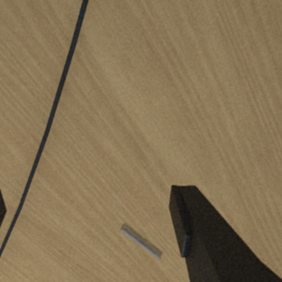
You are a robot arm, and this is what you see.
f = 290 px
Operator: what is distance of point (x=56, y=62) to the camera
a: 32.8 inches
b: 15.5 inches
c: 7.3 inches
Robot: c: 7.3 inches
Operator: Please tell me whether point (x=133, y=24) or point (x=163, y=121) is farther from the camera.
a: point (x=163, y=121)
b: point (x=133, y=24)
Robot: a: point (x=163, y=121)
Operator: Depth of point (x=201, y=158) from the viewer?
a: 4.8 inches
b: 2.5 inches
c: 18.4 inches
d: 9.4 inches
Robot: d: 9.4 inches
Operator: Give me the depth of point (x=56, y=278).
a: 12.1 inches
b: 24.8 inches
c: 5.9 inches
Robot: a: 12.1 inches
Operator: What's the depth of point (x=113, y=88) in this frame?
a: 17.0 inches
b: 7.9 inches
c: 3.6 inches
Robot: b: 7.9 inches
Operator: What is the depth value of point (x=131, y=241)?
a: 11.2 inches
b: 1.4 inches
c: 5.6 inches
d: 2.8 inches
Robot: a: 11.2 inches
